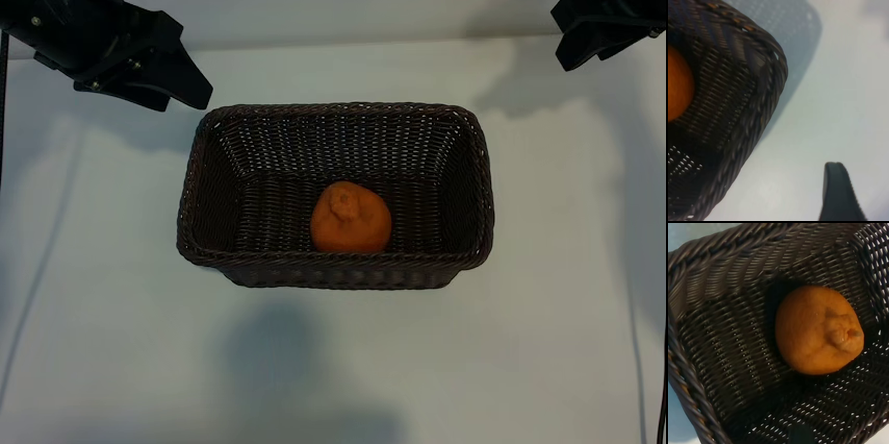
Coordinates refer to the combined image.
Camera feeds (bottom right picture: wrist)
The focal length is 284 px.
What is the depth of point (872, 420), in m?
0.263
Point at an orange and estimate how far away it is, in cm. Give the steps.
Position in the image: (819, 330)
Opposite edges: (796, 289), (836, 371)
Size in pixels = sqrt((836 - 796)**2 + (371 - 289)**2) = 91 px
Physical size ~ 10.1 cm
Depth = focal length * physical size / size in pixels = 284 * 10.1 / 91 = 31.5 cm
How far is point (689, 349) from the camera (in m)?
0.282
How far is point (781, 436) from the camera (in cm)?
28.6
